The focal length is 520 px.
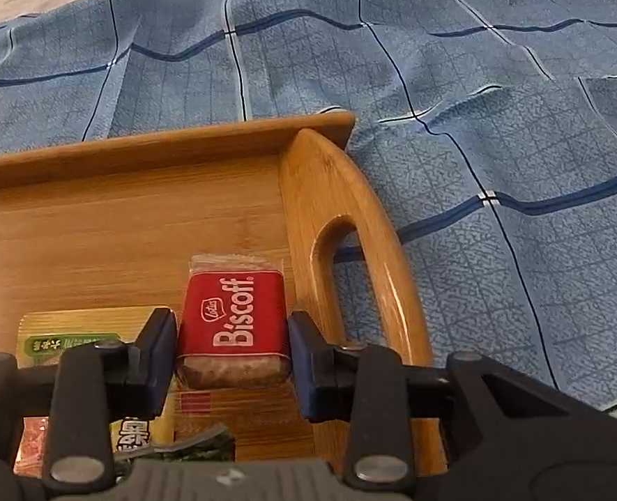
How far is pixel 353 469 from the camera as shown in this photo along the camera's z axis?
0.06m

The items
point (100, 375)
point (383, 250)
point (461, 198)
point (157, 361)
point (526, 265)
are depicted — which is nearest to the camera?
point (100, 375)

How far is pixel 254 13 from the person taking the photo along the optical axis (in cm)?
34.4

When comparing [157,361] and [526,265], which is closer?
[157,361]

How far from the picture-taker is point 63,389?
7.5 cm

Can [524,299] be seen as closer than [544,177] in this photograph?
Yes

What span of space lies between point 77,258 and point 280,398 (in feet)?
0.38

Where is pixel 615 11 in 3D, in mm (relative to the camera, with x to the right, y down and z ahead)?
(311, -218, 405)

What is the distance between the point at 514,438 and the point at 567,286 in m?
0.16

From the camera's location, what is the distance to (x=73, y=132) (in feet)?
1.00

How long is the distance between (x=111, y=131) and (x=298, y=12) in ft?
0.52

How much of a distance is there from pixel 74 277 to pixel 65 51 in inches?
10.02

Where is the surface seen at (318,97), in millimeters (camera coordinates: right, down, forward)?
(8, -93, 308)

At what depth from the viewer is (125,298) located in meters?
0.20

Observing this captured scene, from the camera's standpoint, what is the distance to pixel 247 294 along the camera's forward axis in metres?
0.14

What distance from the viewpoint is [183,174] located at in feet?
0.84

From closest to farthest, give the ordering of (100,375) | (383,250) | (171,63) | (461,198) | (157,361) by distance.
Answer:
(100,375) → (157,361) → (383,250) → (461,198) → (171,63)

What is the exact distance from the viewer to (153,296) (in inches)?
8.15

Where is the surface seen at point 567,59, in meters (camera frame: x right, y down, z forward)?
(0.195, -0.132, 0.330)

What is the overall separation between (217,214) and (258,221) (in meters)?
0.02

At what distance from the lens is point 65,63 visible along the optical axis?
362 millimetres

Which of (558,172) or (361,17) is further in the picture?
(361,17)

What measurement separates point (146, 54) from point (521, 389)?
0.35 metres
